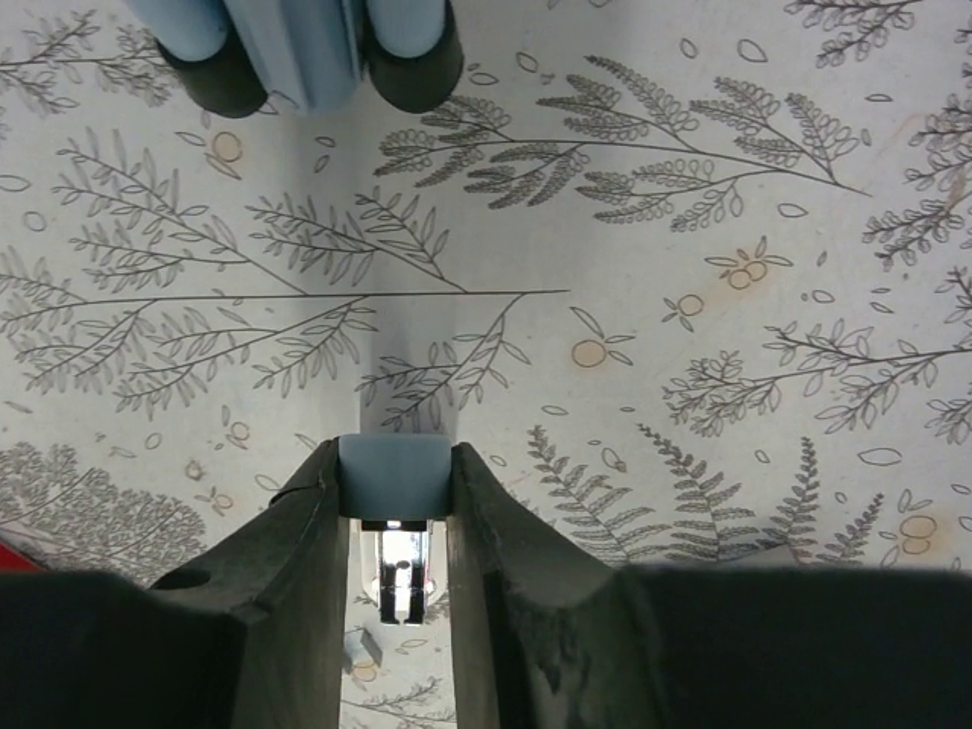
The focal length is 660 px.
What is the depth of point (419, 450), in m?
0.119
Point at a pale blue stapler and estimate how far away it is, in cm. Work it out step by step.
Pixel: (295, 49)
Edge pixels: (164, 59), (462, 59)
Size in pixels = 462 - 164 = 298 px
True size: about 5.7 cm
Distance = focal length * true size / size in pixels = 660 * 5.7 / 298 = 12.6 cm
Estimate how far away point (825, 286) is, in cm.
15.8
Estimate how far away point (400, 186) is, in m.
0.163
